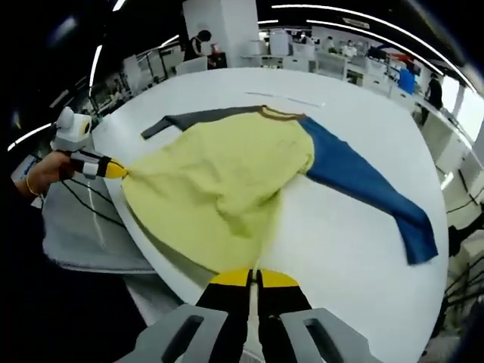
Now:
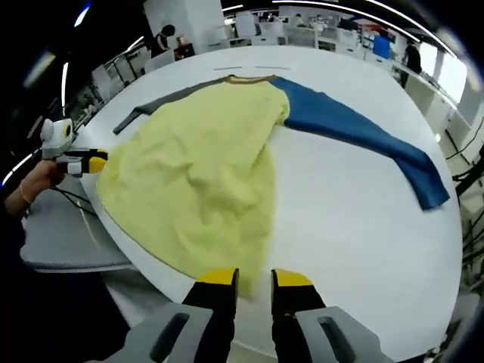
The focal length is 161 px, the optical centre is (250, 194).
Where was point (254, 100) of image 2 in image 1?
[283, 141]
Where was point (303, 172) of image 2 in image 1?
[315, 223]
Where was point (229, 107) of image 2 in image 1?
[260, 145]
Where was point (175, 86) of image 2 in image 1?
[207, 101]
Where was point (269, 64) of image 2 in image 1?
[299, 97]
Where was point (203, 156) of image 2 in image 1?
[233, 192]
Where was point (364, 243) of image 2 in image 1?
[350, 287]
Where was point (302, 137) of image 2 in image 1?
[320, 190]
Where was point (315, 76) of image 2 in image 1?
[341, 119]
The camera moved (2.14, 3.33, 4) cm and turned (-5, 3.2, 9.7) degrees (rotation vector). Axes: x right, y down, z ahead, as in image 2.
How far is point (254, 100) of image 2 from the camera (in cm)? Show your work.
In image 1: (283, 141)
Lens distortion: too large to triangulate
Estimated depth ≈ 26.3 cm
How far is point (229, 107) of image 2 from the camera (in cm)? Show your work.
In image 1: (260, 145)
Lens distortion: too large to triangulate
Estimated depth ≈ 26.0 cm
